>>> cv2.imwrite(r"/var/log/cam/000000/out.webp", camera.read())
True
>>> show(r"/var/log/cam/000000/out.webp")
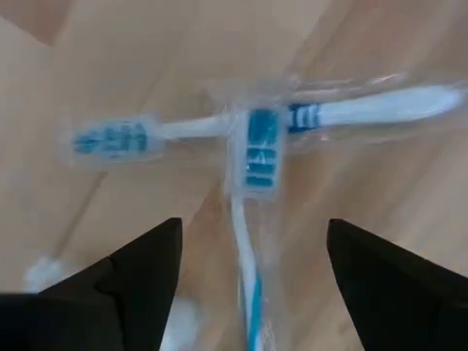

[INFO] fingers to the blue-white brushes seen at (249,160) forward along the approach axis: 18 millimetres
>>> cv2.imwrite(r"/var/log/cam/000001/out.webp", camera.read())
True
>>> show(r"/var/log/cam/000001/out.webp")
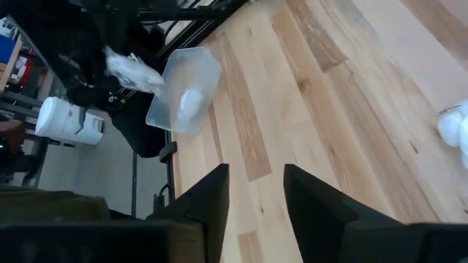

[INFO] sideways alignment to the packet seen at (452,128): right: 203 millimetres
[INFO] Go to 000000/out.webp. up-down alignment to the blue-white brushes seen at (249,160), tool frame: up: 20 millimetres
